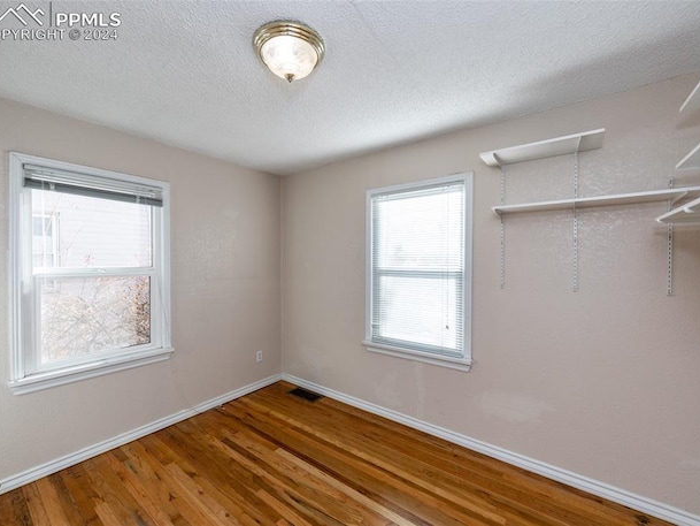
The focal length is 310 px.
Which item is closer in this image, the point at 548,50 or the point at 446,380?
the point at 548,50

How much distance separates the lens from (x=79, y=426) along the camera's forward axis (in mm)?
2154

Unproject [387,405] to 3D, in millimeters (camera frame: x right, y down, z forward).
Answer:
(338, 1281, 2780)

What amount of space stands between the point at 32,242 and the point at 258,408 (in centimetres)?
215

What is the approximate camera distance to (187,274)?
9.14ft

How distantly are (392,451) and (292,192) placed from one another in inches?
106

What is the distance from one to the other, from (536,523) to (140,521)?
2.14 metres

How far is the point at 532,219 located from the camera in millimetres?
2118

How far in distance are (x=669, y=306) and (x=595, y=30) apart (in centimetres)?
147

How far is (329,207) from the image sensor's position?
3.18 m

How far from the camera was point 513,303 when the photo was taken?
2.19 m

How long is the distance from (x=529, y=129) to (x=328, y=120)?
54.1 inches

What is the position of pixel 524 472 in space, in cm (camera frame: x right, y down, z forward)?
(116, 140, 208)

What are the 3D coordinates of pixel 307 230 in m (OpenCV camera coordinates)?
(-0.47, -0.35, 3.38)

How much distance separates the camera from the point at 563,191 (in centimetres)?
200

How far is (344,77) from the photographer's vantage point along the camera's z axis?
168 cm

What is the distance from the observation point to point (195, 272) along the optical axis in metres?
2.85

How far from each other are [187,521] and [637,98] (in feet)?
11.4

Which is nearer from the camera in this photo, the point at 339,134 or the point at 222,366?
the point at 339,134

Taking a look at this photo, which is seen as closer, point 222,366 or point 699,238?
point 699,238

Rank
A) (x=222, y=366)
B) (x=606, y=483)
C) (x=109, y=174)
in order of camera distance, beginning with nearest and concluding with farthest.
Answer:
(x=606, y=483), (x=109, y=174), (x=222, y=366)

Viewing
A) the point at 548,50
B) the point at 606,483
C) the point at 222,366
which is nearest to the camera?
the point at 548,50

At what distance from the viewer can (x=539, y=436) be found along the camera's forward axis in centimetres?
208
